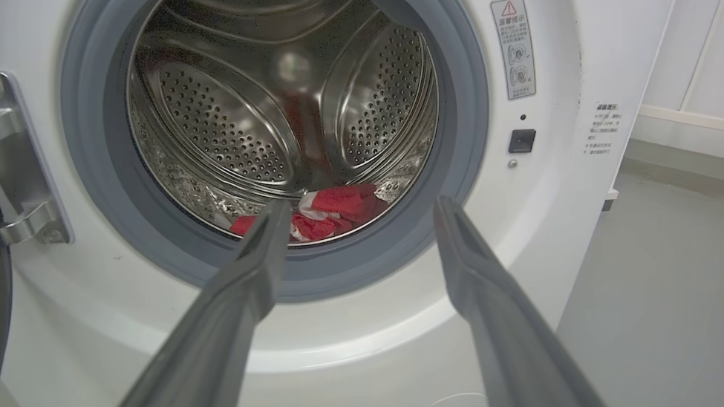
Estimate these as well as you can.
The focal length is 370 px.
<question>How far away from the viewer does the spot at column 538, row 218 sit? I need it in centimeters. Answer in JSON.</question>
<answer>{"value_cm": 36}</answer>
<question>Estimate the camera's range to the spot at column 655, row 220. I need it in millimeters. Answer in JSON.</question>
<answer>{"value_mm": 1129}</answer>
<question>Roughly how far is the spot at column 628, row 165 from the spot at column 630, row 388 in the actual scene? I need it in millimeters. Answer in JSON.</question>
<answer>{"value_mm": 1157}</answer>
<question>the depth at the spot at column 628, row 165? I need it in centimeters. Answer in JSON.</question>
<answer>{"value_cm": 148}</answer>
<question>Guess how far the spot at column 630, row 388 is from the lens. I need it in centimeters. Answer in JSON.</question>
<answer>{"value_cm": 64}</answer>
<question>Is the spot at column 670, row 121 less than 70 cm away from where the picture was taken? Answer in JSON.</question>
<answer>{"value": false}</answer>
